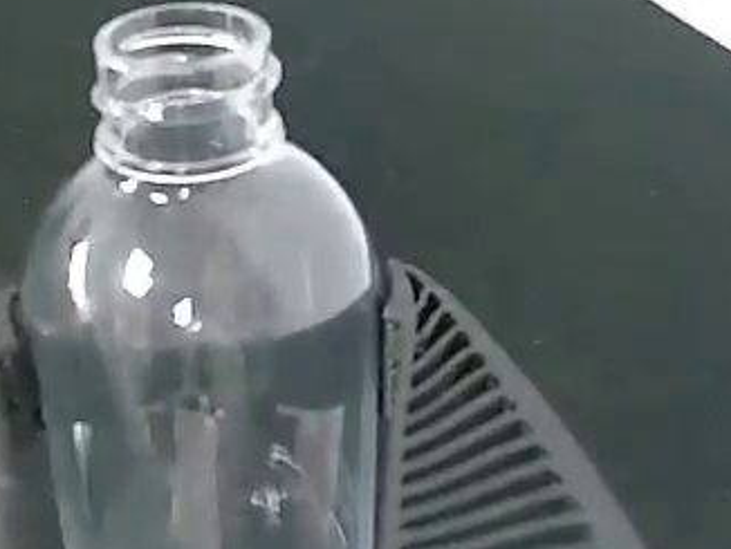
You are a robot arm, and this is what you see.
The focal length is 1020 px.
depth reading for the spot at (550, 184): 319 mm
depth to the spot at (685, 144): 336 mm
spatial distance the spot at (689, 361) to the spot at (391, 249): 86 mm
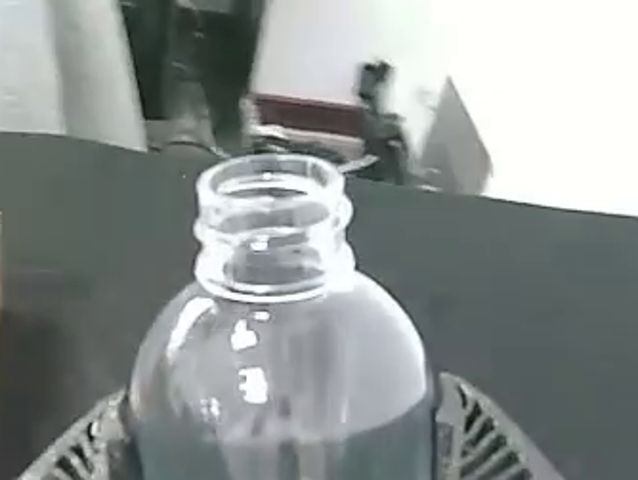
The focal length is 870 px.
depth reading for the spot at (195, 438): 113 mm
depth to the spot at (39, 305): 370 mm
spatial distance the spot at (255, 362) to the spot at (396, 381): 20 mm
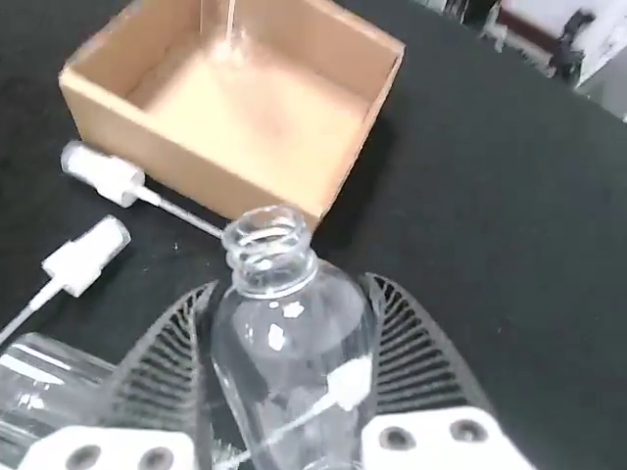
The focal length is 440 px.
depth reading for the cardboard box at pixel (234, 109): 321 mm
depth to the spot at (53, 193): 262 mm
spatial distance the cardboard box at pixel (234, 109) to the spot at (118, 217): 115 mm
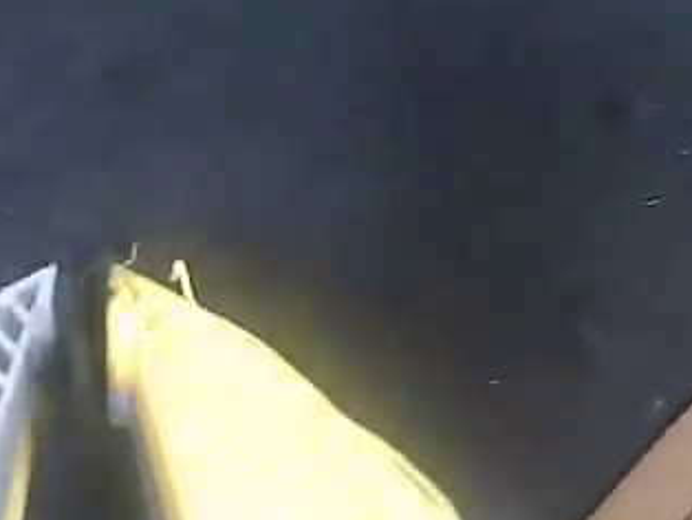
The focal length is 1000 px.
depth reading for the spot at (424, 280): 167 mm
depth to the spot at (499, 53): 164 mm
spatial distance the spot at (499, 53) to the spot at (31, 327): 89 mm
